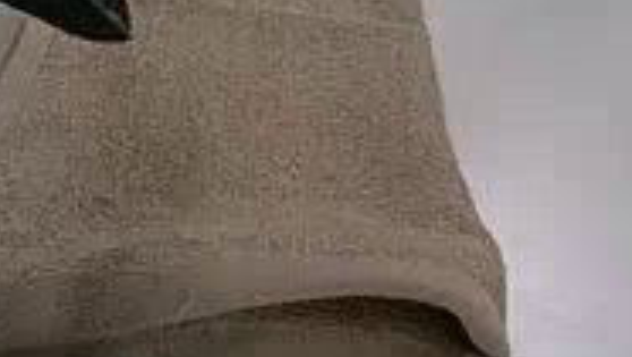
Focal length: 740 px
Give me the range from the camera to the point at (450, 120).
331 mm
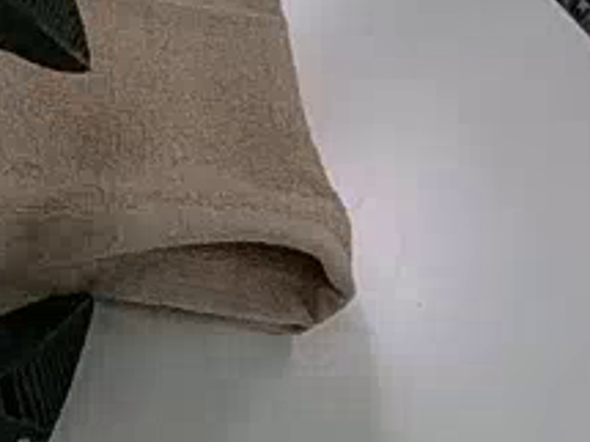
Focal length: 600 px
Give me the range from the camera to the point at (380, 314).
253 mm
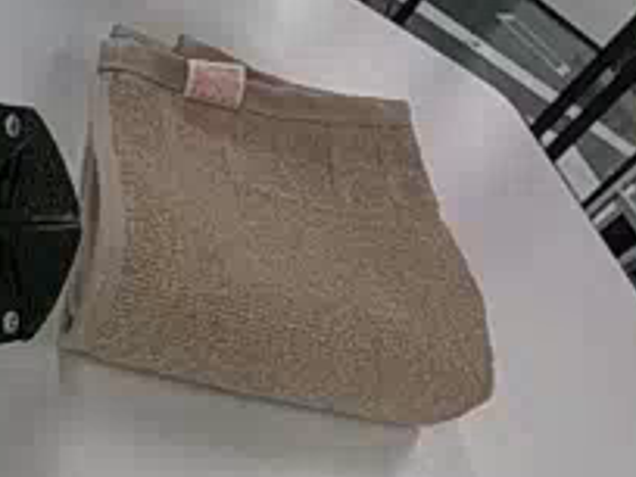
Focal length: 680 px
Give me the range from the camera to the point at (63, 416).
207 mm
